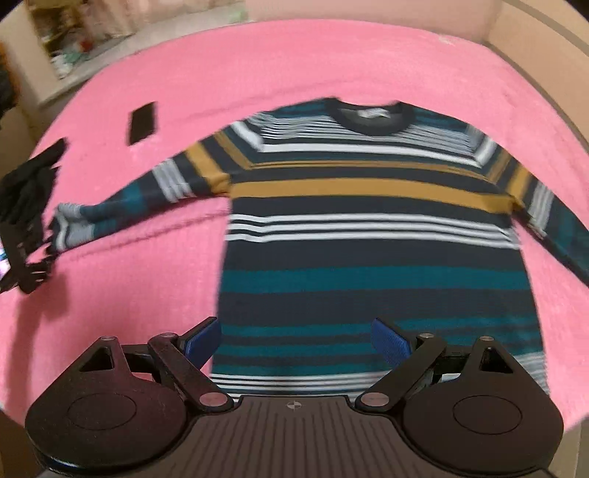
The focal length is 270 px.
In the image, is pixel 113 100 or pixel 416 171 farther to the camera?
pixel 113 100

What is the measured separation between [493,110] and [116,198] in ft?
2.909

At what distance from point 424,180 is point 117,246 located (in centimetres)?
49.0

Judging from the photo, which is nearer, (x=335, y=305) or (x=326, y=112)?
(x=335, y=305)

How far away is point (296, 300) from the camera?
307 mm

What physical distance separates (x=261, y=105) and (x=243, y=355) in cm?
47.4

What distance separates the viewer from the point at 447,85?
542mm

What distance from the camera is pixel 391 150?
1.346 feet

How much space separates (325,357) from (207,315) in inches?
5.85

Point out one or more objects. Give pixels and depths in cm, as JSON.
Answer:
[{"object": "pink blanket", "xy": [257, 59], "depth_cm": 62.6}, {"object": "black phone-like slab", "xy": [143, 121], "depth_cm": 53.0}, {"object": "striped sweater", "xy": [372, 235], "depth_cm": 33.8}]

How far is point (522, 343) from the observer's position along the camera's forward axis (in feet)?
0.849

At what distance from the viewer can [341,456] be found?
41 millimetres

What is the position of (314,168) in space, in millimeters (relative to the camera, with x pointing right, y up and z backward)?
(25, 131, -394)

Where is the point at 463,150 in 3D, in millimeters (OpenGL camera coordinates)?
(307, 195, -411)

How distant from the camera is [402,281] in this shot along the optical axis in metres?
0.309

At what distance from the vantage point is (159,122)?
51.7cm

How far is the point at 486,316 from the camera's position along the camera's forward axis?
0.281m

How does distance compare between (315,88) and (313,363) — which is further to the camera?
(315,88)
